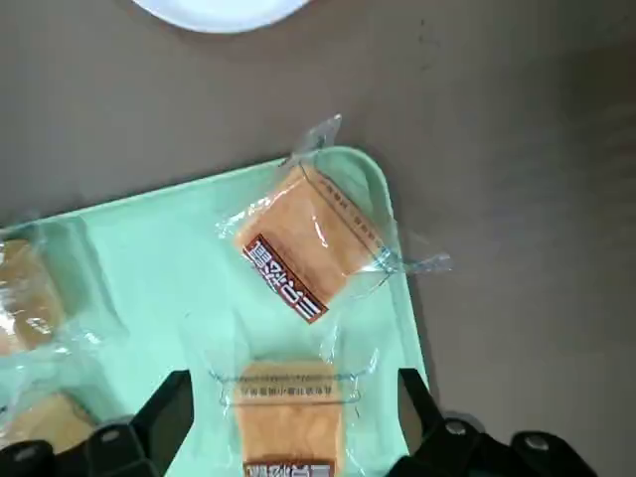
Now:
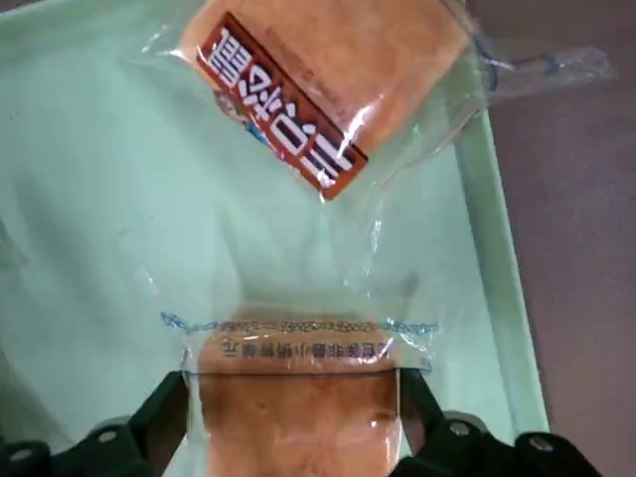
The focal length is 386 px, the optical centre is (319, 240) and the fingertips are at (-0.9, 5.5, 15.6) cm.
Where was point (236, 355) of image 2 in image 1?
[251, 395]
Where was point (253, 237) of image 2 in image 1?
[262, 322]
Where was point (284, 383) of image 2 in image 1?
[278, 408]
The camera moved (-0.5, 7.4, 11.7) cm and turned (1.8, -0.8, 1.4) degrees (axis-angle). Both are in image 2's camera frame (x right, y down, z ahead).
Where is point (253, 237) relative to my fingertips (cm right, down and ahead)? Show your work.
In image 1: (262, 322)
Lens distortion: small
Without the rotation = (262, 322) rotated by (-1.8, 0.8, -1.4) degrees = (269, 336)
Shift in y = 336 - 237 = 99 px
Pixels from centre = 336 - 240 = 96 px
Depth = (focal length * move down - pixels from centre * move ahead) / shift = (386 * 7.4 - 96 * 11.7) / 99 = (2856.4 - 1123.2) / 99 = 1733.2 / 99 = 17.5 cm
Right of the camera = (x - centre x) * depth / focal length = (253 - 319) * 17.5 / 386 = -3.0 cm
Down from the camera = (y - centre y) * depth / focal length = (237 - 240) * 17.5 / 386 = -0.1 cm
From the fingertips = (right, down, depth) - fingertips = (-3.0, -0.1, 17.5) - (-0.9, 5.5, 15.6) = (-2.1, -5.6, 1.9) cm
Is that point where the fingertips would close? no
